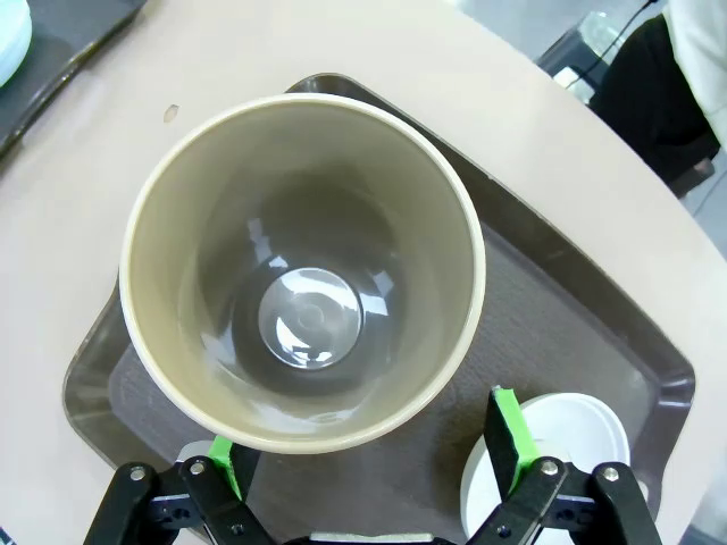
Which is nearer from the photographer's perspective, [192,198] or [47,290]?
[192,198]

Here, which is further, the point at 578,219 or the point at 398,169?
the point at 578,219

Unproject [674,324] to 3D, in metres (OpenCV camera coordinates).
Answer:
(0.268, 0.037, 0.285)

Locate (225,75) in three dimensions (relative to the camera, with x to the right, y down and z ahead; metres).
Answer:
(-0.105, -0.155, 0.273)

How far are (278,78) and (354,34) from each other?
7.6 cm

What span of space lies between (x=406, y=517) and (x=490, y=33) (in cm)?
38.9

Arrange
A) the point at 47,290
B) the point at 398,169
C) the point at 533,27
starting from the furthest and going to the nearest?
the point at 533,27 > the point at 47,290 > the point at 398,169

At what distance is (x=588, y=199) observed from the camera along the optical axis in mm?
292

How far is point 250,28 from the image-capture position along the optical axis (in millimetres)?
283

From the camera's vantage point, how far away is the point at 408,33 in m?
0.30

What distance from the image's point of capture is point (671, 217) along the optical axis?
0.995 feet

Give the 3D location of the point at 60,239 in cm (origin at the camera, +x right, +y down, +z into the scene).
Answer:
(-21.7, -3.0, 23.7)

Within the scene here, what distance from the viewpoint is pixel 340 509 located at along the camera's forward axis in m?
0.23

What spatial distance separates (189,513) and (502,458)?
0.09 metres

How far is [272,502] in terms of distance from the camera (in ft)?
0.74

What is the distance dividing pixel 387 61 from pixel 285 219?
0.698ft

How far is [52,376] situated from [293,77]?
27.7 cm

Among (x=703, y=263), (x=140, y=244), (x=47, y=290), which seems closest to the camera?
(x=140, y=244)

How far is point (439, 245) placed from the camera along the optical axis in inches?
4.46

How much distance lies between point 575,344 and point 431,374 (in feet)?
0.72

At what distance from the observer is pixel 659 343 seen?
256 millimetres

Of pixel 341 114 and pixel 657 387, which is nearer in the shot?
pixel 341 114

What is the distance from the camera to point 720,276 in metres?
0.30
